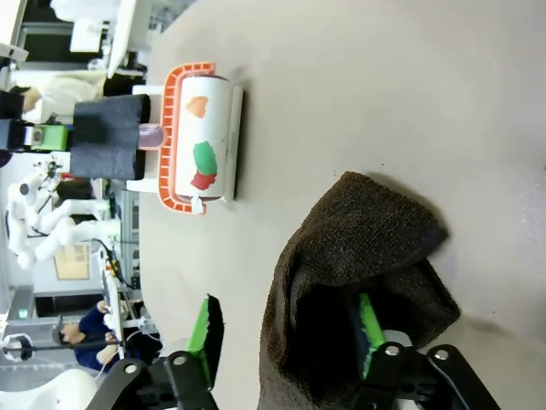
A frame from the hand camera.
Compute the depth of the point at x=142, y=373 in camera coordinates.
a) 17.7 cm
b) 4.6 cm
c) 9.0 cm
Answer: c
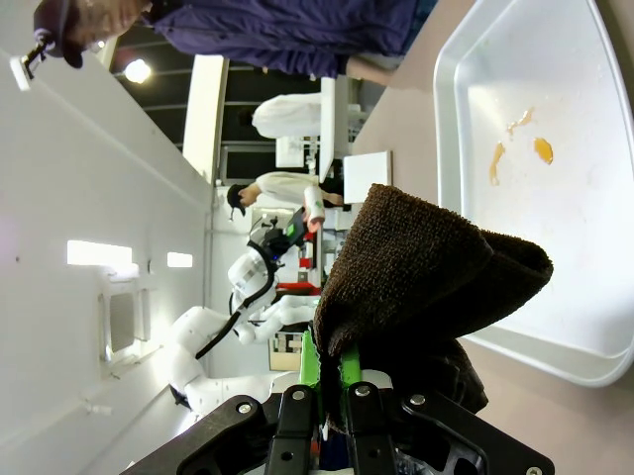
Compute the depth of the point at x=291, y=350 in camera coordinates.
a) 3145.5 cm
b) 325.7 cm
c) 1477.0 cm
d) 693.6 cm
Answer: b
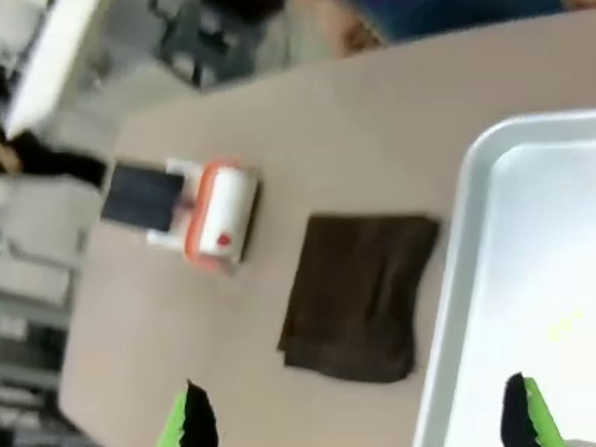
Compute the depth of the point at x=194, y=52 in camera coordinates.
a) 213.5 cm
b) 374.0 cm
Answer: a
